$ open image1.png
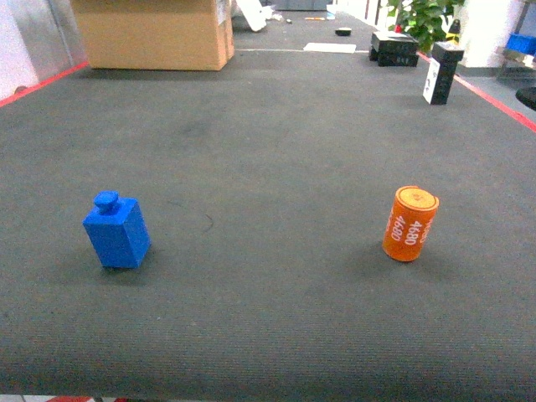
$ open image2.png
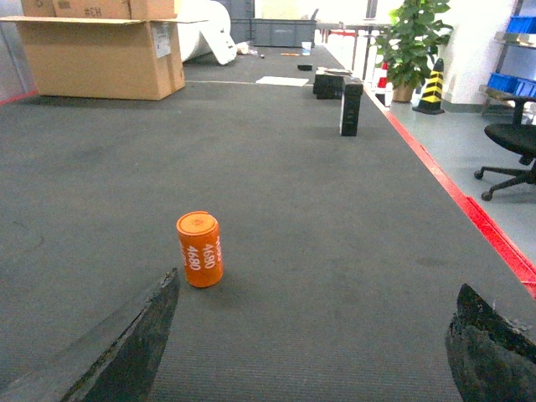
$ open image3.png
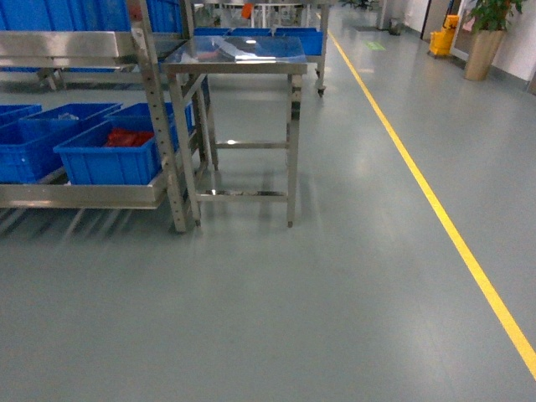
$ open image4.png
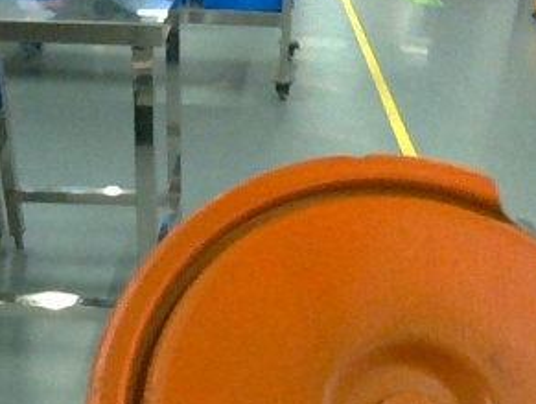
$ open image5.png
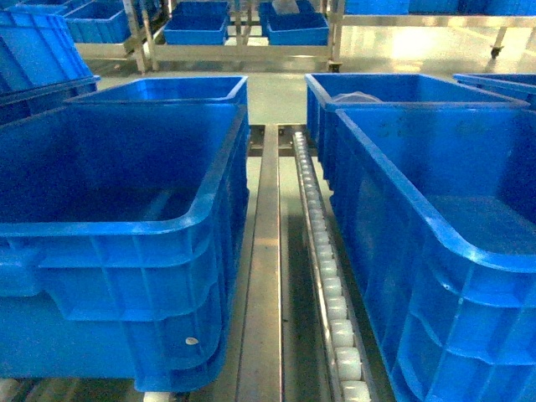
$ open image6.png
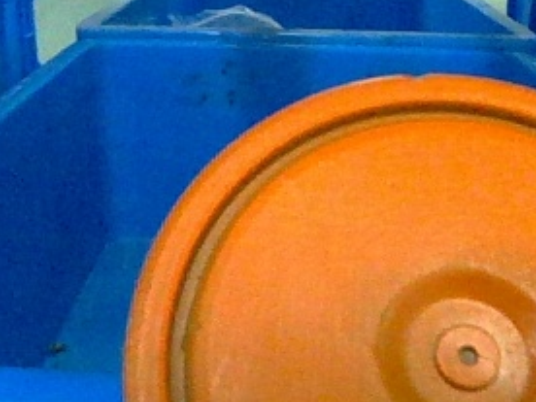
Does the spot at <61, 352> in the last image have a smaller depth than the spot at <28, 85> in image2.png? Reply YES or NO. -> YES
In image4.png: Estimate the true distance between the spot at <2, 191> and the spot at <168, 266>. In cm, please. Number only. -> 212.1
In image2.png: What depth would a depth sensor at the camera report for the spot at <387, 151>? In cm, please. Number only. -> 80.1
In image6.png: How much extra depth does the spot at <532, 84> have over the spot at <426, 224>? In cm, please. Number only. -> 46.6
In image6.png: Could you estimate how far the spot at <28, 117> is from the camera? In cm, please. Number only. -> 41.3
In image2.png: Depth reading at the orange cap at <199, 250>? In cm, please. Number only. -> 36.7
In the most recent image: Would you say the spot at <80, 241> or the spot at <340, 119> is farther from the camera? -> spot at <80, 241>
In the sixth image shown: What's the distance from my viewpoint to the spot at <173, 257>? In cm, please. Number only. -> 6.5
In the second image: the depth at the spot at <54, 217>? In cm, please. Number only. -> 52.5
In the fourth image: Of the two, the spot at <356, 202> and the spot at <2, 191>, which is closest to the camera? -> spot at <356, 202>
